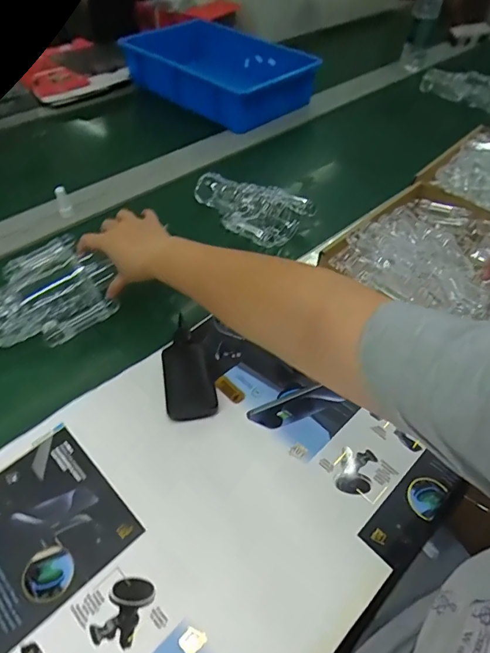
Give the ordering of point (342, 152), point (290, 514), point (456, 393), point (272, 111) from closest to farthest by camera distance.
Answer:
1. point (456, 393)
2. point (290, 514)
3. point (272, 111)
4. point (342, 152)

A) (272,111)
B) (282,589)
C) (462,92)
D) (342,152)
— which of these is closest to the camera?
(282,589)

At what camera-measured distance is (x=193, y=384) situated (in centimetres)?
50.4

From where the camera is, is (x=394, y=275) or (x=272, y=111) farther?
(x=272, y=111)

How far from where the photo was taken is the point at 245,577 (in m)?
0.382

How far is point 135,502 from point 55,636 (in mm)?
116

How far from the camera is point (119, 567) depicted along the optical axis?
15.11 inches

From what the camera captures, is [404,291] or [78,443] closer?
[78,443]

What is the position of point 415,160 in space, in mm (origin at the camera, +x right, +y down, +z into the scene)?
(497, -483, 1284)

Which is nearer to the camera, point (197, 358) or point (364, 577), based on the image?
point (364, 577)

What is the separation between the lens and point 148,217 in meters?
0.564

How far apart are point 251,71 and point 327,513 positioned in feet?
3.489

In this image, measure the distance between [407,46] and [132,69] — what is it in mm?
788

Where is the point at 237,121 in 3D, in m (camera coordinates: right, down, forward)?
(-0.015, -0.427, 0.916)

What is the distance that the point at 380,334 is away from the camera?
292 millimetres

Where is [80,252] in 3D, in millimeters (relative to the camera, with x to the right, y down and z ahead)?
(-212, -95, 566)

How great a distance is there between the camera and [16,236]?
68.0cm

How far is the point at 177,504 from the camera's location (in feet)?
1.392

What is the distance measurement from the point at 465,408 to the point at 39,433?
40.2cm

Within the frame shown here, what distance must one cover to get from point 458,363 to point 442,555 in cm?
38.7

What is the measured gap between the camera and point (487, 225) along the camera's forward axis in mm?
653

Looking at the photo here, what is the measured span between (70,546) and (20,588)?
1.83 inches

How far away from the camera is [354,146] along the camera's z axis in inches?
47.68
